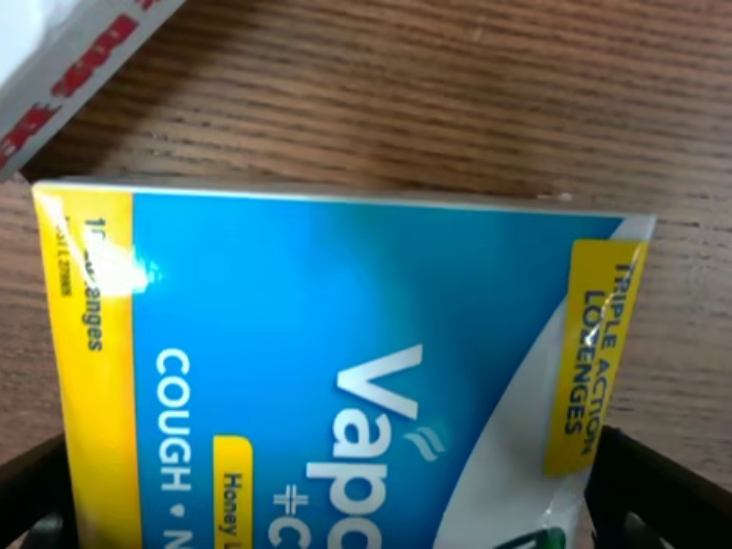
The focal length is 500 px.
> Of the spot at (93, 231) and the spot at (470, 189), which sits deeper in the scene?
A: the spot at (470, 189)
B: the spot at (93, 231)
A
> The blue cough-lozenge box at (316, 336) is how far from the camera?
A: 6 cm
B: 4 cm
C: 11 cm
A
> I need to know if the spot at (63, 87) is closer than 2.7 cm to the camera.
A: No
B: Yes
A
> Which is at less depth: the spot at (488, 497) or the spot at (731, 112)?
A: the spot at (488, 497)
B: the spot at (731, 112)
A
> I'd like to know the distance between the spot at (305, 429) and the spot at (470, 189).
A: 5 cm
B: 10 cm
A
